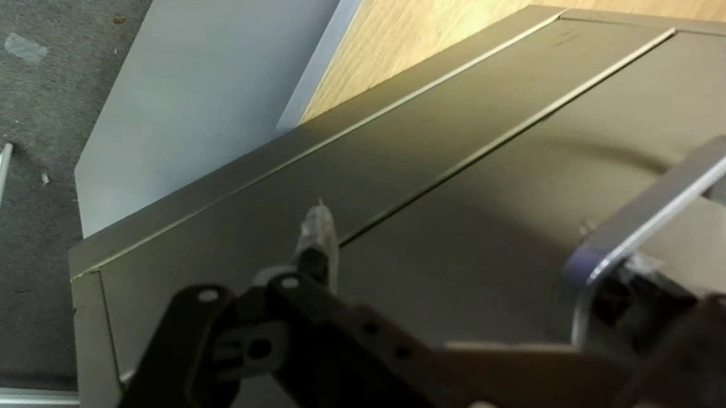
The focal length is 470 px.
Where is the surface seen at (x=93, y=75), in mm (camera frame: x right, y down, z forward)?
(-581, -277, 1000)

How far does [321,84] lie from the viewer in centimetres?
32.3

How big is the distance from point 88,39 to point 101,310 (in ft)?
3.161

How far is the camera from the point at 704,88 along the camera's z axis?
9.01 inches

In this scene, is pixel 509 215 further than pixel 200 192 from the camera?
No

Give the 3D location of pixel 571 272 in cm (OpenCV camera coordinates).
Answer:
(5.9, 2.0, 13.4)

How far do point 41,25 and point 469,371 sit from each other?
3.711 feet

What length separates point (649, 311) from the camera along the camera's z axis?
0.124 meters

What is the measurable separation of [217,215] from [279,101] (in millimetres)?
132

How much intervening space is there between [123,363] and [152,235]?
86 millimetres

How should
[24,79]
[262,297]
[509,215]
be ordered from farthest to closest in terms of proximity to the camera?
1. [24,79]
2. [509,215]
3. [262,297]

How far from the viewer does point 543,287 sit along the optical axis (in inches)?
6.47

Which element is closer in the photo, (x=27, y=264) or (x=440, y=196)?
(x=440, y=196)

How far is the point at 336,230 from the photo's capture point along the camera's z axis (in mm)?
219

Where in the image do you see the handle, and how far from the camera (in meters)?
(655, 206), 0.136 meters

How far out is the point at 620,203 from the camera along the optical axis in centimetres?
18.6

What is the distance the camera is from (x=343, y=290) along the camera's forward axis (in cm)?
18.8

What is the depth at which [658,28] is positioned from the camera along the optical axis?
28.6cm
